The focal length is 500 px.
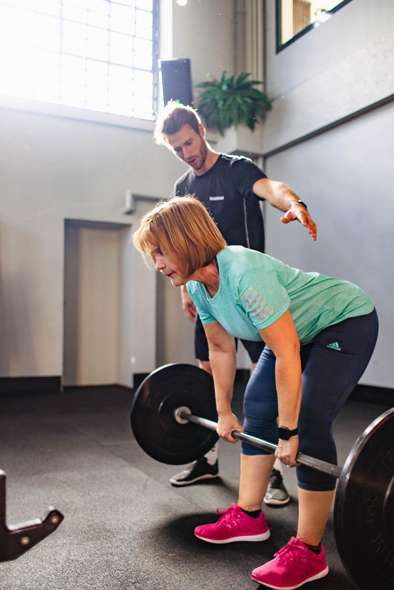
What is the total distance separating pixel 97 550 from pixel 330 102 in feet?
13.4

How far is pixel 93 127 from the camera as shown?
486 cm

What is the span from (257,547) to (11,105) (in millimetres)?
4330

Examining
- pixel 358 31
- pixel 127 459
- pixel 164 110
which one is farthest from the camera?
pixel 358 31

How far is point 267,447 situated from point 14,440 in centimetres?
189

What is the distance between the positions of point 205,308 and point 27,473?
1.20 meters

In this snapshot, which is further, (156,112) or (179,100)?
(156,112)

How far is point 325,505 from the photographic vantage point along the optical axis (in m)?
1.17

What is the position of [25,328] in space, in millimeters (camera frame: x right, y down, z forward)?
(-1556, 306, 4543)

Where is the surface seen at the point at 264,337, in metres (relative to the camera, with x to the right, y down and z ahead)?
(0.15, 0.10, 1.12)

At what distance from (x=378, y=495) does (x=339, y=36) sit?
445cm

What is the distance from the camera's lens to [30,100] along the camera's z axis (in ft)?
15.0

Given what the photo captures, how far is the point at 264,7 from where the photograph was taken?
5382 mm

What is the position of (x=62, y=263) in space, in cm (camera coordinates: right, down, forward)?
(-126, -30, 469)

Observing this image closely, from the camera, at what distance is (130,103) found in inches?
205

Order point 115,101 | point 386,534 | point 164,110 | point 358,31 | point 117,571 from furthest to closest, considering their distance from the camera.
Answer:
point 115,101
point 358,31
point 164,110
point 117,571
point 386,534

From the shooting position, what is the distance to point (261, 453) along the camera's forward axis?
4.44 feet

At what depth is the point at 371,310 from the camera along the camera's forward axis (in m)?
1.24

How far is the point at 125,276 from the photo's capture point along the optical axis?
5078 mm

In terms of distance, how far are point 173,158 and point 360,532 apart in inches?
186

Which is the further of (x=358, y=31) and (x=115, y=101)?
(x=115, y=101)

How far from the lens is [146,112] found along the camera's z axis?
5.28 m

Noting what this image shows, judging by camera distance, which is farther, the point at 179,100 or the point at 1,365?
the point at 1,365
